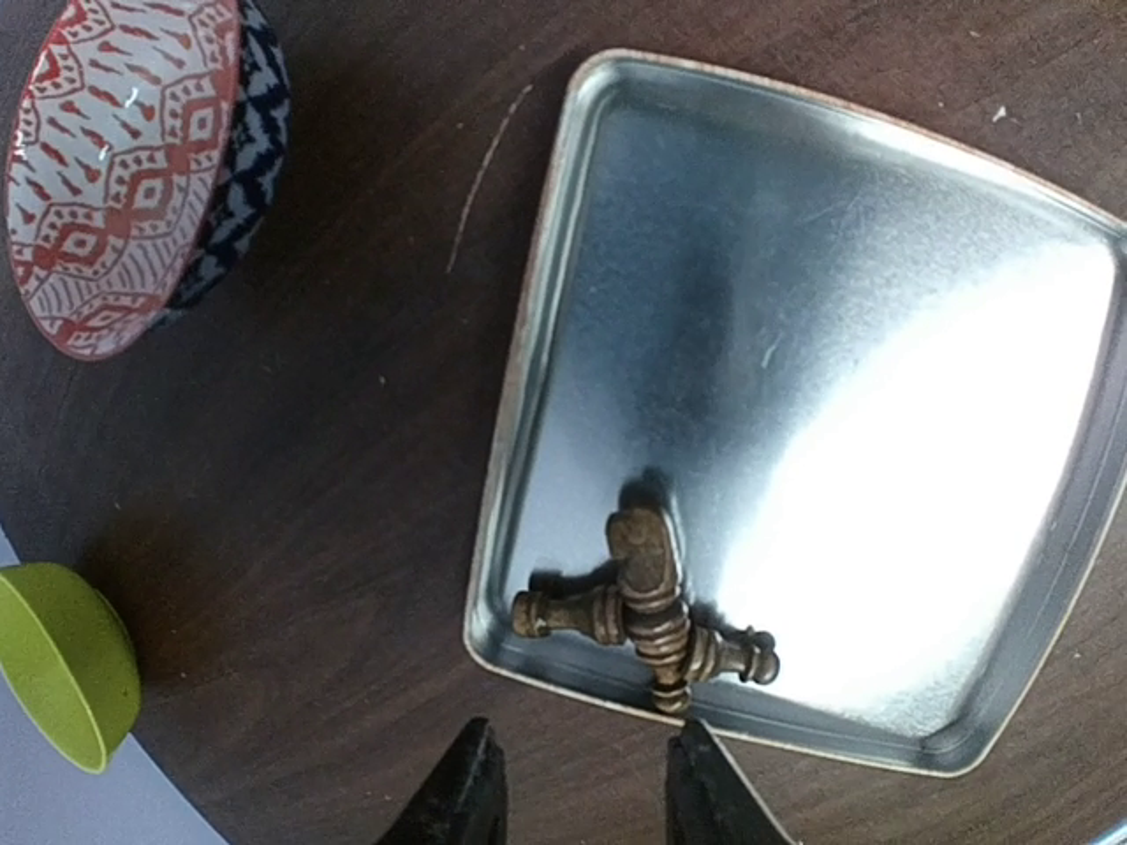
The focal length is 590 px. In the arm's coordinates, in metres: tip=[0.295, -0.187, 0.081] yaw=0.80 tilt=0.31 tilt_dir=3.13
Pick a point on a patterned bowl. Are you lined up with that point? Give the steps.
Patterned bowl: at (150, 136)
Spot straight below the gripper: (633, 605)
Error right in the image ~ -0.084 m
Error up in the image ~ 0.111 m
Image right, in the arm's axes = (cos(yaw), sin(yaw)) = (cos(0.80), sin(0.80)) = (0.697, 0.717)
Image up, in the arm's axes = (-sin(yaw), cos(yaw)) = (-0.717, 0.697)
Move = error right * image right + error up * image up = -0.084 * (0.697, 0.717) + 0.111 * (-0.717, 0.697) = (-0.138, 0.017) m
Goal = tip + move = (0.295, -0.187) + (-0.138, 0.017) = (0.157, -0.170) m
Distance to move = sqrt((-0.138)**2 + 0.017**2) = 0.139 m
Lined up (within 0.02 m)? 0.139 >= 0.02, so no
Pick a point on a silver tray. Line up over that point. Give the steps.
Silver tray: at (812, 324)
Spot straight below the gripper: (633, 605)
Error right in the image ~ 0.041 m
Error up in the image ~ 0.071 m
Image right, in the arm's axes = (cos(yaw), sin(yaw)) = (cos(0.80), sin(0.80)) = (0.697, 0.717)
Image up, in the arm's axes = (-sin(yaw), cos(yaw)) = (-0.717, 0.697)
Move = error right * image right + error up * image up = 0.041 * (0.697, 0.717) + 0.071 * (-0.717, 0.697) = (-0.022, 0.079) m
Goal = tip + move = (0.295, -0.187) + (-0.022, 0.079) = (0.273, -0.108) m
Distance to move = sqrt((-0.022)**2 + 0.079**2) = 0.082 m
Lined up to begin with (within 0.02 m)? 0.082 >= 0.02, so no
